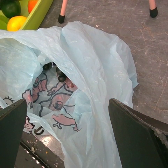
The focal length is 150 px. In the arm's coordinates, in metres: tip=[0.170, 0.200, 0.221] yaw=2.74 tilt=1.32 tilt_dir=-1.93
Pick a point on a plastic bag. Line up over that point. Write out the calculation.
Plastic bag: pixel (96, 59)
Going straight down, the gripper lands at: (83, 124)
Offset right in the image ≈ 0.033 m
Offset up in the image ≈ 0.084 m
Image right, in the arm's axes = (cos(yaw), sin(yaw)) = (cos(2.74), sin(2.74)) = (-0.920, 0.391)
Image up, in the arm's axes = (-sin(yaw), cos(yaw)) = (-0.391, -0.920)
Move = offset right × image right + offset up × image up = 0.033 × (-0.920, 0.391) + 0.084 × (-0.391, -0.920) = (-0.063, -0.064) m
Goal = tip + move = (0.170, 0.200) + (-0.063, -0.064) = (0.107, 0.136) m
Distance to move = √((-0.063)² + (-0.064)²) = 0.090 m
Lined up to begin with (within 0.02 m)? 0.090 ≥ 0.02, so no
